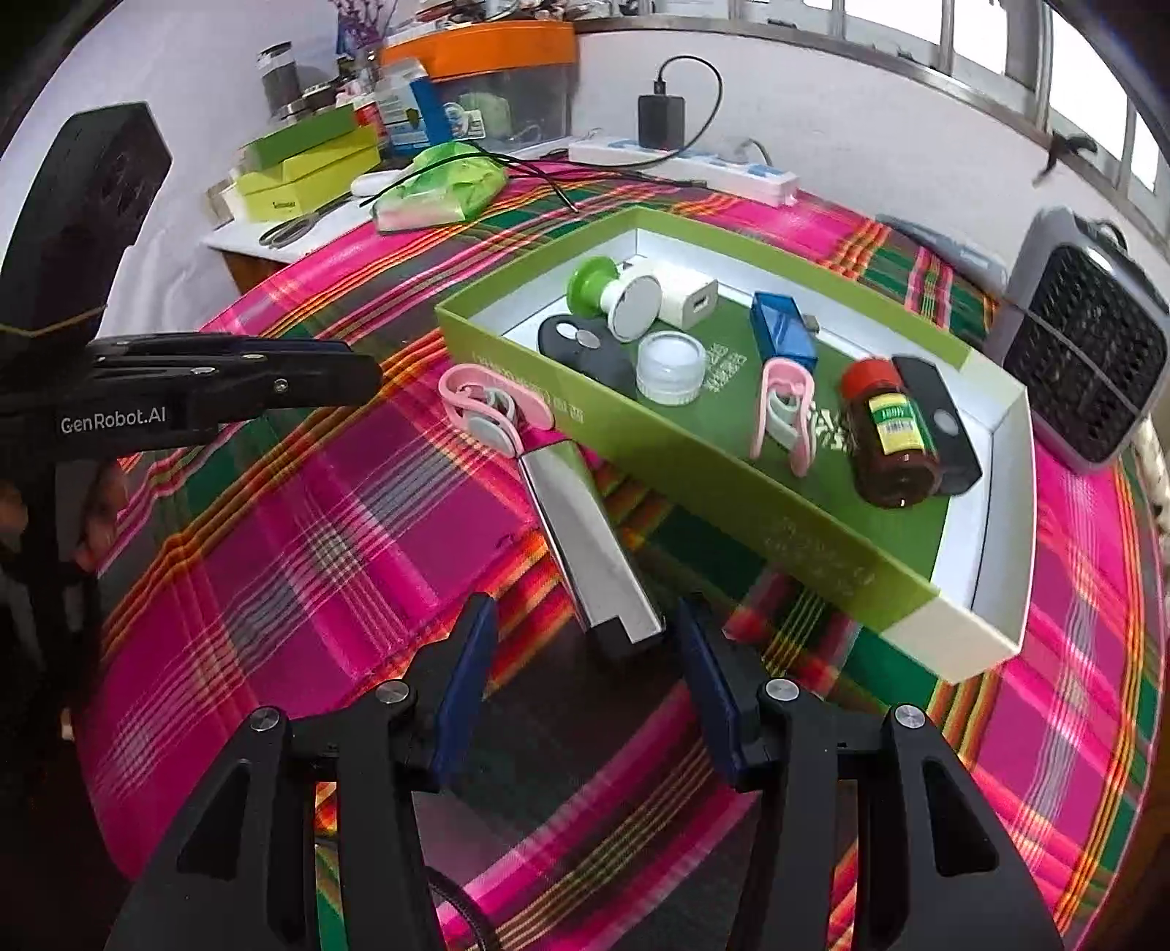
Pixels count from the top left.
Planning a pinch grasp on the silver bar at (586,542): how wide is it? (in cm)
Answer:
Around 1.7 cm, I'd say.
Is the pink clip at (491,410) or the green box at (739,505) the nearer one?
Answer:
It's the green box.
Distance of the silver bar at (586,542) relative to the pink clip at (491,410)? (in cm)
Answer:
Straight line: 6.0 cm.
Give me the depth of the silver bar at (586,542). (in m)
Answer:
I'd say 0.127 m.
